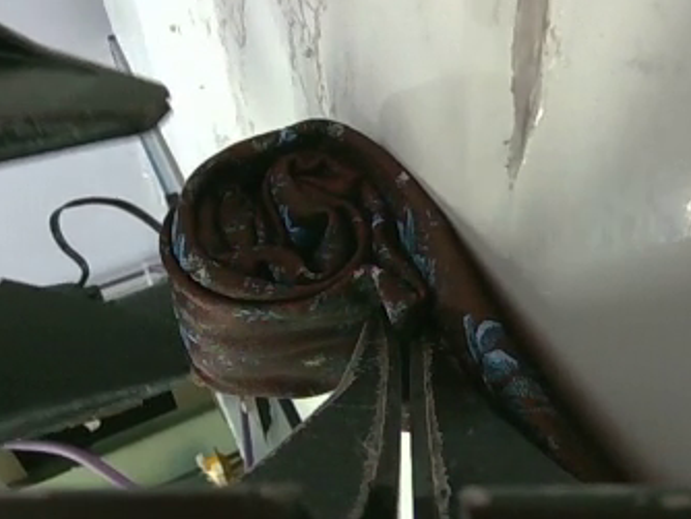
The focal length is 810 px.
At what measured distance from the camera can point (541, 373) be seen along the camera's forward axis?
0.119m

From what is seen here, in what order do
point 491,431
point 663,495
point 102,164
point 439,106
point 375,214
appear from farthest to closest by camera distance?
point 102,164, point 375,214, point 439,106, point 491,431, point 663,495

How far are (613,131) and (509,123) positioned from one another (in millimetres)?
21

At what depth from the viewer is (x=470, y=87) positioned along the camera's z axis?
0.354ft

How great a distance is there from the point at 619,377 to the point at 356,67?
0.256 ft

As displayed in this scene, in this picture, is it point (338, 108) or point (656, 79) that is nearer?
point (656, 79)

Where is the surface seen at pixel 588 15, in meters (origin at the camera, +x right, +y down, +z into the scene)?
(0.024, -0.024, 0.078)

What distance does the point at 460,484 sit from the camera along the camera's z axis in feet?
0.253

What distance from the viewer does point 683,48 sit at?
2.64 inches

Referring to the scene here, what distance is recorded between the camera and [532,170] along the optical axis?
0.100 metres

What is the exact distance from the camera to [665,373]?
3.46 inches

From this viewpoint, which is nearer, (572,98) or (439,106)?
(572,98)

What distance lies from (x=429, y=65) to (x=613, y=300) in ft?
0.152

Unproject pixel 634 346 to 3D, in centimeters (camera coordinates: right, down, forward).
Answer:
(3.4, 1.0, 9.2)

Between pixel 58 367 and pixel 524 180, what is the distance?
0.125 meters

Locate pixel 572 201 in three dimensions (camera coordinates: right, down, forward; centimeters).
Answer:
(2.7, -0.7, 9.4)

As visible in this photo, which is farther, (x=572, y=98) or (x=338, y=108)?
(x=338, y=108)

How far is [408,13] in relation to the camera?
0.118 meters

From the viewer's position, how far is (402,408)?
4.28 inches

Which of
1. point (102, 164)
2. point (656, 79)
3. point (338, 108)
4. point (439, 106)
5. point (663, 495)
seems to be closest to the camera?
point (663, 495)

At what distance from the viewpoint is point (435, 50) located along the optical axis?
4.50 inches

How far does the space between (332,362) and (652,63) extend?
9.1 centimetres

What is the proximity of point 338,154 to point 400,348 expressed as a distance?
4.2cm
